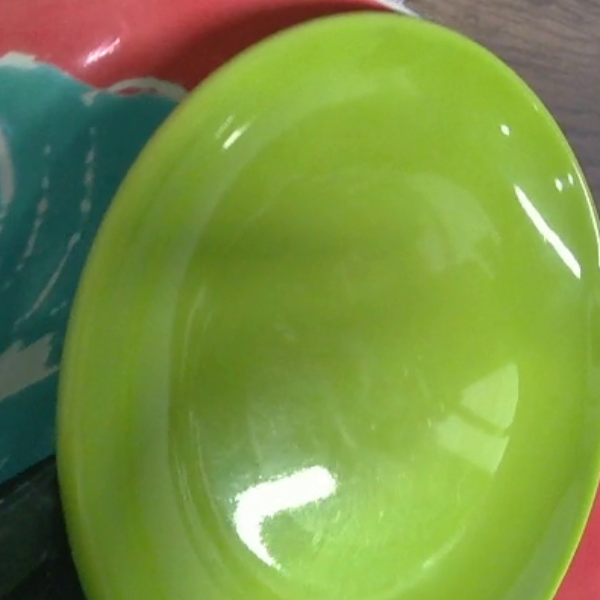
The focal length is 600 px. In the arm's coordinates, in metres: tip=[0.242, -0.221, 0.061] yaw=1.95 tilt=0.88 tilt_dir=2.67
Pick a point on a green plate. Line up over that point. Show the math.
Green plate: at (335, 388)
Spot straight below the gripper: (270, 452)
Gap right in the picture ~ 0.017 m
Gap up in the picture ~ 0.011 m
Picture right, in the arm's axes = (cos(yaw), sin(yaw)) = (cos(1.95), sin(1.95)) = (-0.370, 0.929)
Picture up, in the arm's axes = (-sin(yaw), cos(yaw)) = (-0.929, -0.370)
Move = gap right * picture right + gap up * picture up = 0.017 * (-0.370, 0.929) + 0.011 * (-0.929, -0.370) = (-0.017, 0.012) m
New position = tip + move = (0.242, -0.221) + (-0.017, 0.012) = (0.225, -0.209) m
Length of the move = sqrt((-0.017)**2 + 0.012**2) = 0.021 m
Lined up before moving (within 0.02 m)? 0.021 >= 0.02, so no
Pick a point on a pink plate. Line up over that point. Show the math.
Pink plate: at (93, 21)
Spot straight below the gripper: (270, 452)
Gap right in the picture ~ -0.040 m
Gap up in the picture ~ 0.072 m
Picture right, in the arm's axes = (cos(yaw), sin(yaw)) = (cos(1.95), sin(1.95)) = (-0.370, 0.929)
Picture up, in the arm's axes = (-sin(yaw), cos(yaw)) = (-0.929, -0.370)
Move = gap right * picture right + gap up * picture up = -0.040 * (-0.370, 0.929) + 0.072 * (-0.929, -0.370) = (-0.052, -0.064) m
New position = tip + move = (0.242, -0.221) + (-0.052, -0.064) = (0.190, -0.285) m
Length of the move = sqrt((-0.052)**2 + (-0.064)**2) = 0.082 m
Lined up before moving (within 0.02 m)? 0.082 >= 0.02, so no
